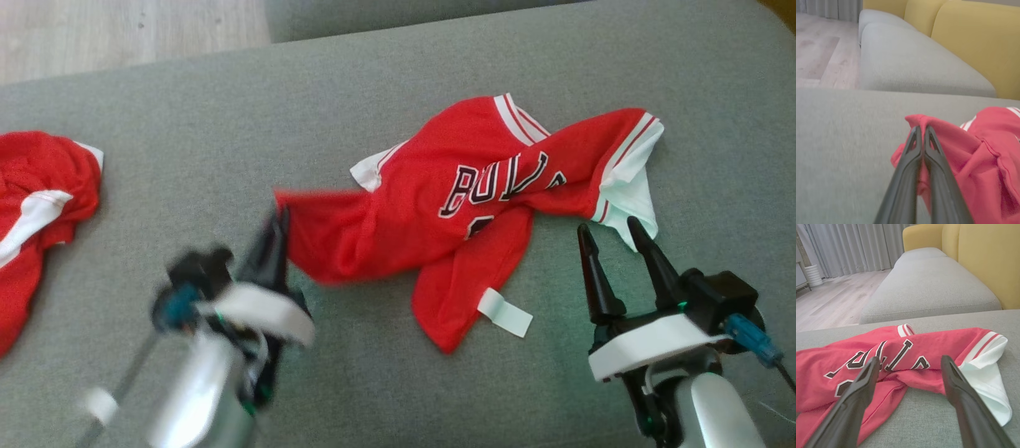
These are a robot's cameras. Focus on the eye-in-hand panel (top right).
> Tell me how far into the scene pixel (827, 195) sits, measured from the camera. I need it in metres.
approximately 0.143 metres
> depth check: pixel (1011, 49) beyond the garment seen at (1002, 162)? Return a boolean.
true
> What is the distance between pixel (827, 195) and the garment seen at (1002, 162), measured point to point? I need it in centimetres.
approximately 16.1 centimetres
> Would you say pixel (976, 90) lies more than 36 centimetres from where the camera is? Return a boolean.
true
